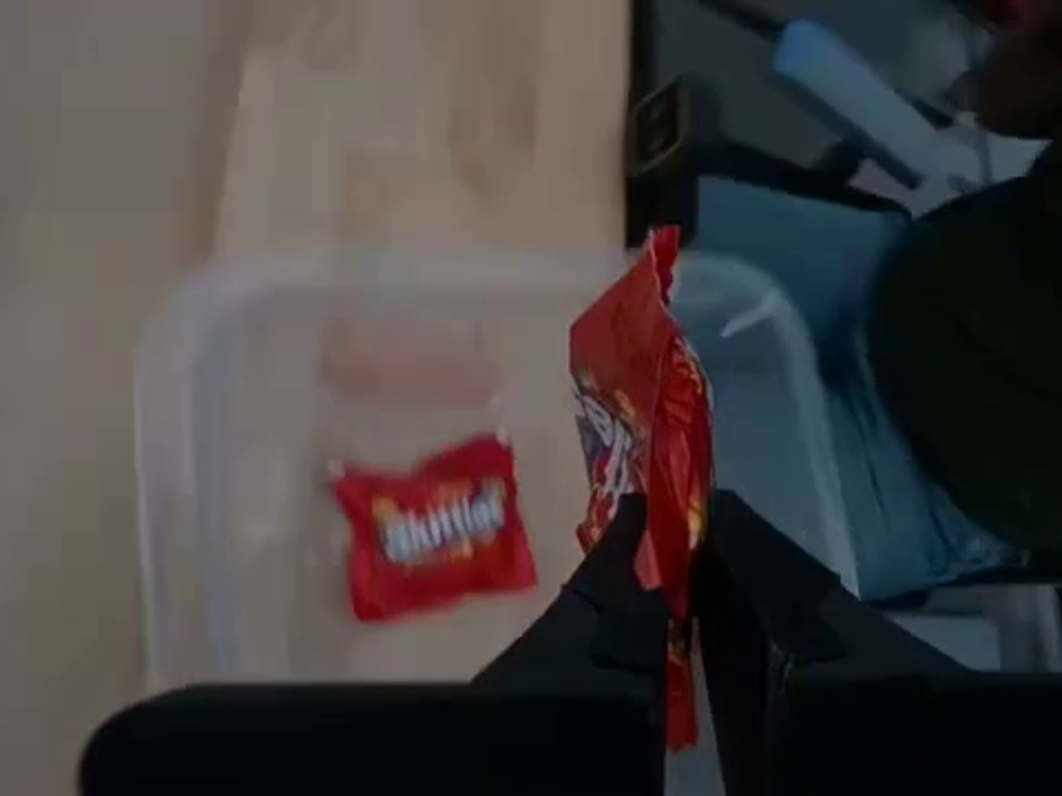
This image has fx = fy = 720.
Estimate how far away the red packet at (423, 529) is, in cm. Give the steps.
Real span ≈ 7.1 cm
Endpoints: (353, 545), (517, 510)
Span in the image = √((517 - 353)² + (545 - 510)²) = 168 px
Depth = focal length × real span / span in the image = 720 × 7.1 / 168 = 30.4 cm
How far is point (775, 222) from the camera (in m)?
0.761
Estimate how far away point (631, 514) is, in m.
0.098
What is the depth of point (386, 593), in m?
0.285
